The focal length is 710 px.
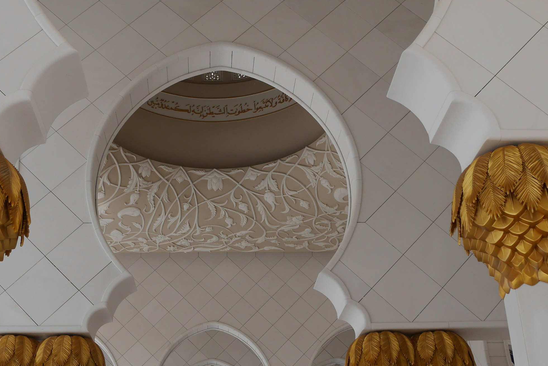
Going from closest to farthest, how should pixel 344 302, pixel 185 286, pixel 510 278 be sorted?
pixel 510 278
pixel 344 302
pixel 185 286

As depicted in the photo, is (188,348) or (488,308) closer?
(488,308)

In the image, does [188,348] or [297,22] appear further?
[188,348]

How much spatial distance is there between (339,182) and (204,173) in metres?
1.81

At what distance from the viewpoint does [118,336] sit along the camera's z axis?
944 centimetres

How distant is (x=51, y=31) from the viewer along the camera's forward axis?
2974 mm

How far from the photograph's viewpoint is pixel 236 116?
9.54 meters

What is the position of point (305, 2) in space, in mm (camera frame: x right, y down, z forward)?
(258, -1504, 5999)

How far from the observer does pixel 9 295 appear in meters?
4.94

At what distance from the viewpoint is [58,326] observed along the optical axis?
4889 mm

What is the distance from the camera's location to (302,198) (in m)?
9.66

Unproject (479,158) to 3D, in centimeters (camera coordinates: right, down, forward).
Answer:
(84, -10, 294)

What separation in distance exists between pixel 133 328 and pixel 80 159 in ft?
15.9

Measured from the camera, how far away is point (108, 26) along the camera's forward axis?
5722mm

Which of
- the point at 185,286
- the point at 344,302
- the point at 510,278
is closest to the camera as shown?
the point at 510,278

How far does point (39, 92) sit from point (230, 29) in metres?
3.02

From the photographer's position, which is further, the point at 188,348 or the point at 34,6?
the point at 188,348

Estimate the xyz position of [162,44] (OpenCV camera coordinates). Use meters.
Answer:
(-0.89, -1.11, 5.67)

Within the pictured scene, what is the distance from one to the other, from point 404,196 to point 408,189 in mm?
73

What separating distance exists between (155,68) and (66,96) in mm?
2458

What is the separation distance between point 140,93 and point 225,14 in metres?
0.96

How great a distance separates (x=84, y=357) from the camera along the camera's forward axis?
4.90 metres

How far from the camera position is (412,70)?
10.0 feet
